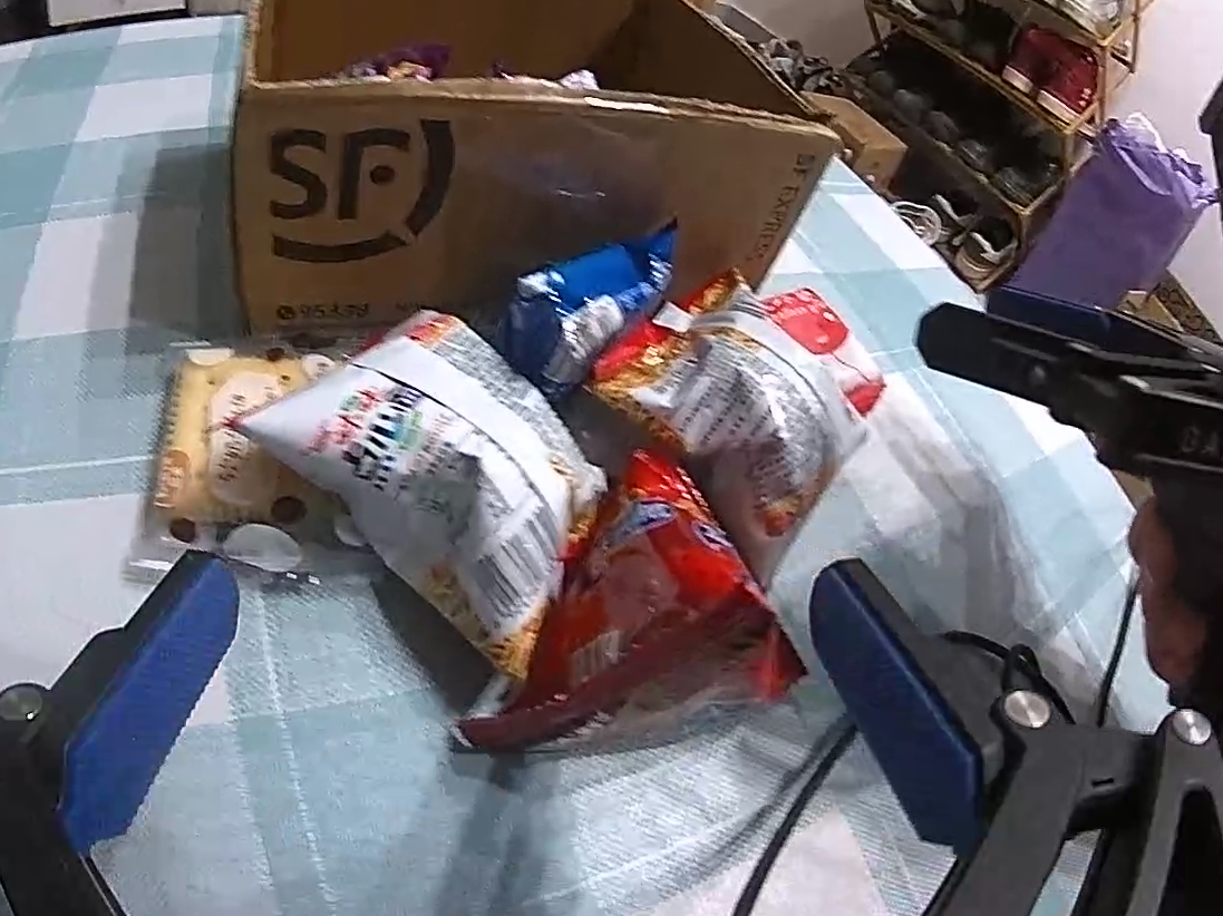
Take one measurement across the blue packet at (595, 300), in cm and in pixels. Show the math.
Physical size ≈ 3.6 cm
Endpoints: (557, 262), (626, 331)
Size in the image = √((626 - 557)² + (331 - 262)²) = 98 px
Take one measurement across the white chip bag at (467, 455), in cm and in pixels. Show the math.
Physical size ≈ 6.6 cm
Endpoints: (376, 553), (517, 403)
Size in the image = √((517 - 376)² + (553 - 403)²) = 206 px
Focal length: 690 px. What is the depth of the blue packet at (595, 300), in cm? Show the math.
Distance from the camera = focal length · physical size / size in the image = 690 · 3.6 / 98 = 25.3 cm
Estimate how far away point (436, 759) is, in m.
0.190
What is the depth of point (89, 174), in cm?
35.7
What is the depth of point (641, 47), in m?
0.399
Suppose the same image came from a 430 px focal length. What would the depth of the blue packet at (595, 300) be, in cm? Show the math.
Distance from the camera = focal length · physical size / size in the image = 430 · 3.6 / 98 = 15.8 cm
